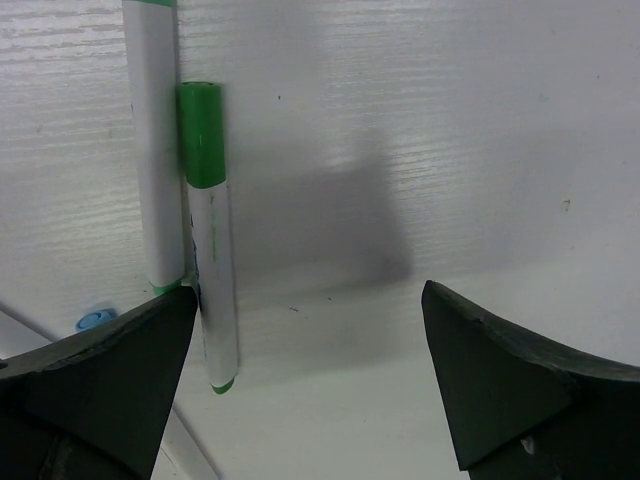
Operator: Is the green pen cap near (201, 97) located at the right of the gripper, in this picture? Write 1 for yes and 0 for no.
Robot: 0
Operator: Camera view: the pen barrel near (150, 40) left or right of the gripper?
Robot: From what I can see, left.
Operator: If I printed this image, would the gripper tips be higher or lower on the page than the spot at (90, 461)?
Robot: The gripper tips are higher in the image.
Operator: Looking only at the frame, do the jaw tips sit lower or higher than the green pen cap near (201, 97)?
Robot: In the frame, the jaw tips appear lower than the green pen cap near (201, 97).
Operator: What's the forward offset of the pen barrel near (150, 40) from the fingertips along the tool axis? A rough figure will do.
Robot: About 0.03 m along the axis.
